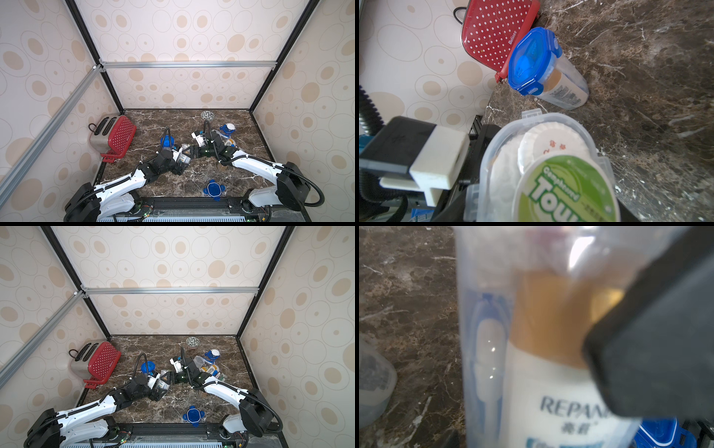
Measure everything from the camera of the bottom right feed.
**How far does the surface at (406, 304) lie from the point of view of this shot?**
The depth is 206 mm.

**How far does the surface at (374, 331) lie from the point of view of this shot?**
The depth is 182 mm.

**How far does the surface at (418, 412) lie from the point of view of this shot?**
The depth is 165 mm.

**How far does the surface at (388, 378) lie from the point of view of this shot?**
The depth is 151 mm.

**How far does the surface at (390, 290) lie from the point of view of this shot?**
The depth is 206 mm.

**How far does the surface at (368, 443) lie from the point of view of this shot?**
The depth is 144 mm.

